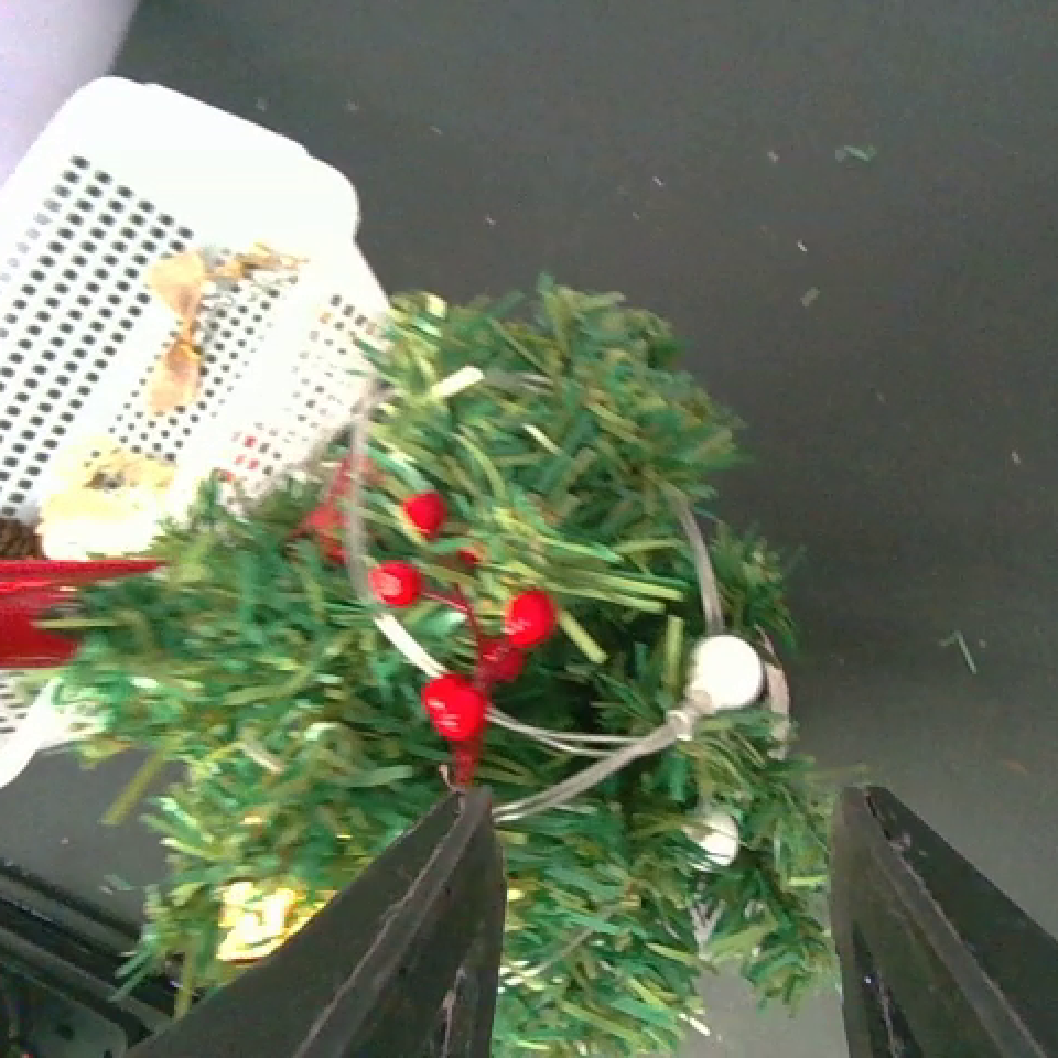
After a left-right mirror of this image, would the part of the basket at <144, 175> sit in the right or left half? Answer: Right
After flipping this image so top swaps with bottom, is the round white bulb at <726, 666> on the left or right? Answer: Right
